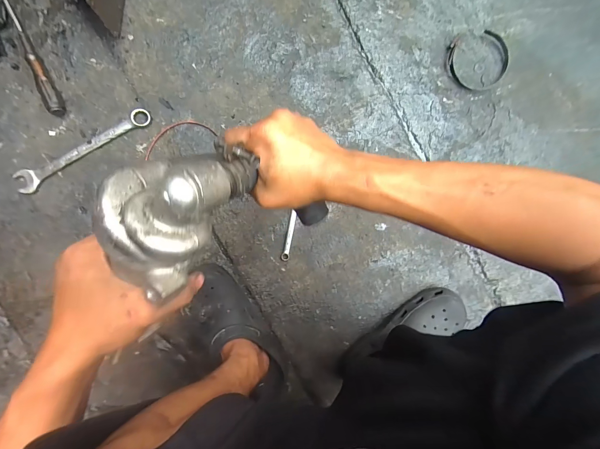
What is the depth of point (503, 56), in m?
0.552
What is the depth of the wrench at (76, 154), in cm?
52.4
